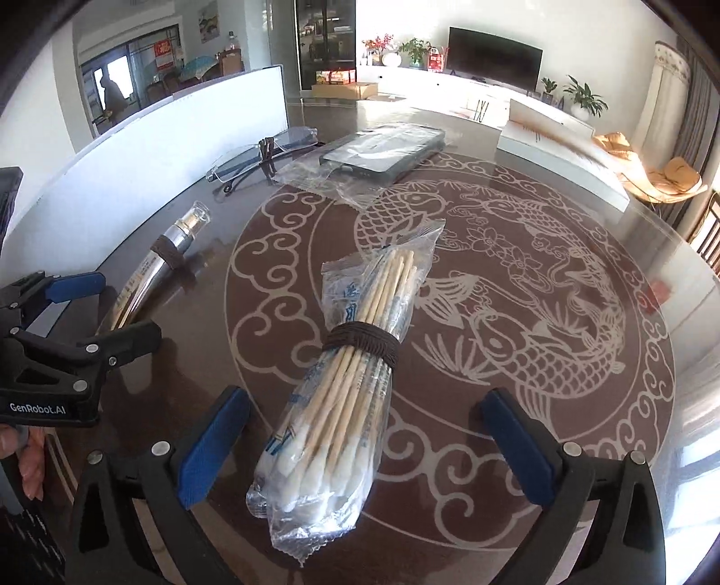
If I'm looking through this camera, how far away is the tube at (171, 253)? Answer in inches. Reply in plain English.
Answer: In camera coordinates, the tube at (171, 253) has a depth of 5.7 in.
Which sits closer to the camera, pixel (340, 427) or the white box at (562, 143), in this frame? Reply in plain English.
Answer: Weighing pixel (340, 427) against the white box at (562, 143) for camera distance, the nearer is pixel (340, 427).
Say the depth of pixel (396, 261). Answer in inches. Reply in plain English.
Answer: Looking through the camera, pixel (396, 261) is about 4.8 in away.
What's the depth to pixel (482, 445)? Answer in inches. Reply in plain English.
Answer: Pixel (482, 445) lies at roughly 3.9 in from the camera.
What's the camera depth reading for pixel (202, 297)? Answer in inches. Reply in plain English.
Answer: Looking through the camera, pixel (202, 297) is about 5.8 in away.
Of pixel (165, 193) and pixel (347, 239), which has the smaller depth? Reply in plain English.
Answer: Between pixel (165, 193) and pixel (347, 239), the one that comes first in depth is pixel (347, 239).
Tell me the distance between pixel (396, 261) and the tube at (171, 253). Answer in inches. Reply in plain English.
Answer: distance from pixel (396, 261) to the tube at (171, 253) is roughly 5.6 in
